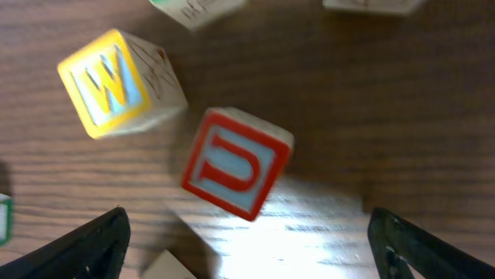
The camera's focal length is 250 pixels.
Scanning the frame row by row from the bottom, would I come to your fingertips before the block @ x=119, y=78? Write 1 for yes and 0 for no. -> 1
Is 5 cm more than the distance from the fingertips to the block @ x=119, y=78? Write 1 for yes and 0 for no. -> 0
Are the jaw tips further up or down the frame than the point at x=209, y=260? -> up
